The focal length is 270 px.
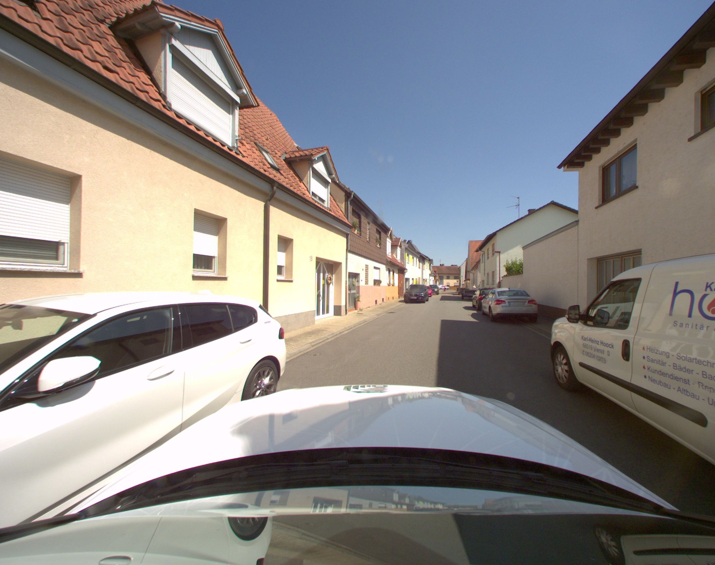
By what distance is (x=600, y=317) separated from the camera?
11.2ft

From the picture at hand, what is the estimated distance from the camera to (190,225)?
5.25m

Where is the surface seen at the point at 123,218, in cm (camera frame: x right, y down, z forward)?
(-356, -96, 419)

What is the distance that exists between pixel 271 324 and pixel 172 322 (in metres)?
1.38

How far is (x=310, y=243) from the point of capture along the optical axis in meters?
9.85

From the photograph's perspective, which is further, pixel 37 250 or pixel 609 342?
pixel 37 250

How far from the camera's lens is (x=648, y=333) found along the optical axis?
2.37m

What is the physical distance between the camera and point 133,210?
14.2 feet

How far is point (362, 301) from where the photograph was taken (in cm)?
1625

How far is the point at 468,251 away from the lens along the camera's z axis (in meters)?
50.6

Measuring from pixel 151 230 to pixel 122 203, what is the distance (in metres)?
0.55

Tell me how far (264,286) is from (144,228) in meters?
3.21

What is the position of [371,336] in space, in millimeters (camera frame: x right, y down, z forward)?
(434, 1624, 8302)

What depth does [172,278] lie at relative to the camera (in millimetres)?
4968

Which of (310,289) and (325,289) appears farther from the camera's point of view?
(325,289)

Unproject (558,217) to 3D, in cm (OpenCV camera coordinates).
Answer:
(1759, -561, 2346)

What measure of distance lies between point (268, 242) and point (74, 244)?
12.6 feet

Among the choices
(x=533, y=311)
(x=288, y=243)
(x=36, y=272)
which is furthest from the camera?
(x=533, y=311)

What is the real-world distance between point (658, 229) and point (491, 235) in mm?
19672

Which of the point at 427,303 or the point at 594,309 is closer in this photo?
the point at 594,309

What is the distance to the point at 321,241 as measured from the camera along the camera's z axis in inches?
421

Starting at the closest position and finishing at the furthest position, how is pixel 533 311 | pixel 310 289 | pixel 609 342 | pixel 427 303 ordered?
pixel 609 342 < pixel 310 289 < pixel 533 311 < pixel 427 303

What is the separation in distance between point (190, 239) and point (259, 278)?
2178 millimetres
